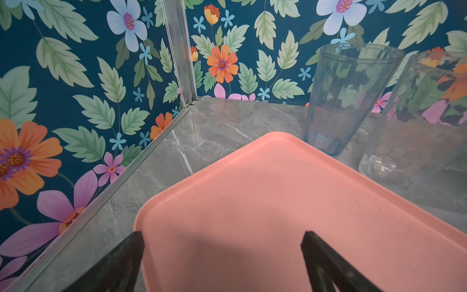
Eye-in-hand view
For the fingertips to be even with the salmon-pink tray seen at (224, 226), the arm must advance 71 mm.
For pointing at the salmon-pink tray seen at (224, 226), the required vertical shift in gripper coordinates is down.
